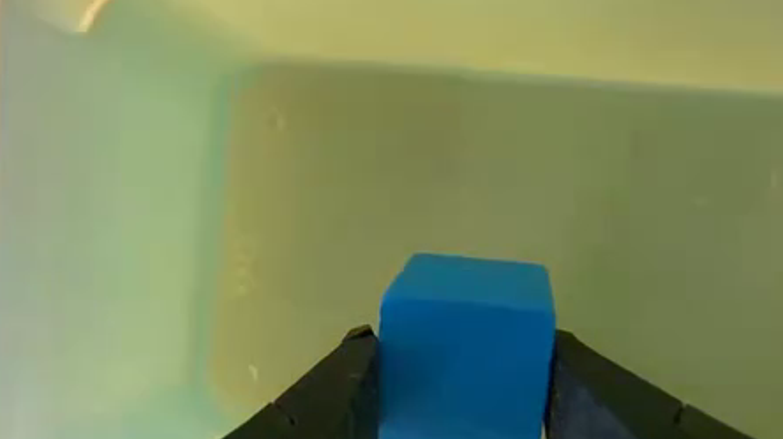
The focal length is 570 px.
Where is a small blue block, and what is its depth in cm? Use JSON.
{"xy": [468, 318], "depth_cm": 9.2}
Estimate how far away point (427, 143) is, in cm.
15.3
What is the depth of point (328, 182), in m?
0.161
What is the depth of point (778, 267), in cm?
13.6
